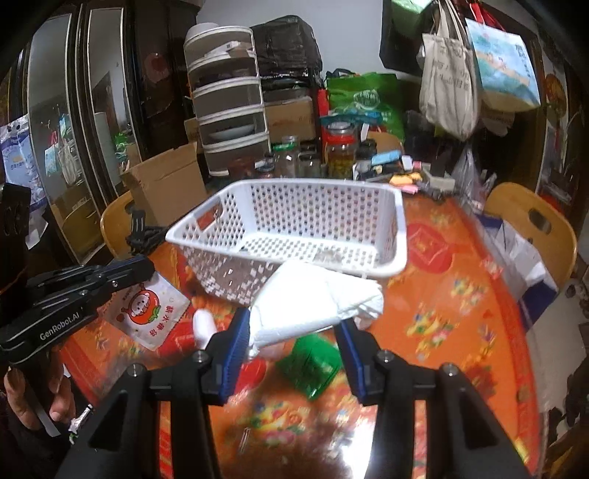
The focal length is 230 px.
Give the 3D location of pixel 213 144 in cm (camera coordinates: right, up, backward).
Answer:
(-25.7, 35.9, -65.3)

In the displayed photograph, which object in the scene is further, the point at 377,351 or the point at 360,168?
the point at 360,168

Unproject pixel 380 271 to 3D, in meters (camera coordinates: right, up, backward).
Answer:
(0.076, -0.015, -0.183)

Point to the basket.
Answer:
[399, 235]

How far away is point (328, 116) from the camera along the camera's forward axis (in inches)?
38.07

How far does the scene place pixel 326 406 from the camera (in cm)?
20.4

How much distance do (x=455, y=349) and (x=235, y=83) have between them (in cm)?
80.2

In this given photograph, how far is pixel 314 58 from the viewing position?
812 mm

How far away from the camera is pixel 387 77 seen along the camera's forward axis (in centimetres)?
77.4

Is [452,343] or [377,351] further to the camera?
[452,343]

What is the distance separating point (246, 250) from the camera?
43.1 cm

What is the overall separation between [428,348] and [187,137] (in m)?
1.414

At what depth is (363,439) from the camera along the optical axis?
16.6cm

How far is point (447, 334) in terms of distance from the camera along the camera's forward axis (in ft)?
0.787

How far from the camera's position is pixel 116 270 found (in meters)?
0.138

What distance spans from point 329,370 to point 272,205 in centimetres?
31.8

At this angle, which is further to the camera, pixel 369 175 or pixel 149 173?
pixel 369 175

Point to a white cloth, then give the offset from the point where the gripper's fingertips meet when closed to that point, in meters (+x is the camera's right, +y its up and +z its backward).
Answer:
(313,302), offset (0.011, 0.011, 0.011)

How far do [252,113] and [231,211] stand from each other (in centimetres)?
40.9
